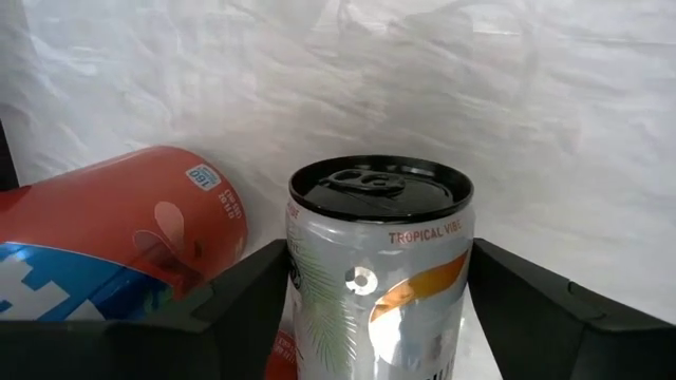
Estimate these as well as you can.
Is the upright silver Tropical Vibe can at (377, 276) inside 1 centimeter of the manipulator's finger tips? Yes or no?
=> No.
